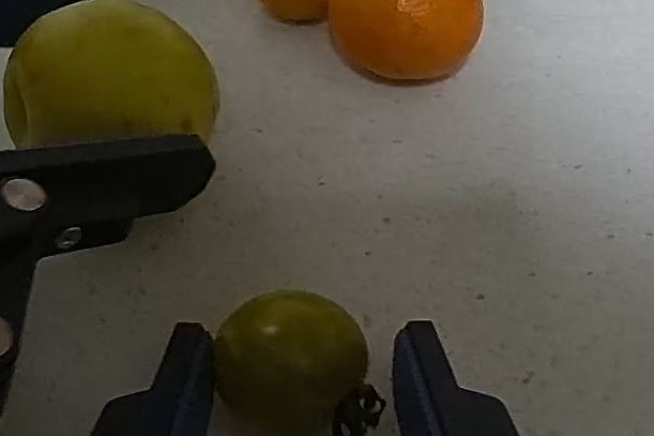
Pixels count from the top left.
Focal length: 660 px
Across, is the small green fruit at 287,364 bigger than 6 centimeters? no
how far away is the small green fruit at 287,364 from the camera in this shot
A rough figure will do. around 0.11 meters
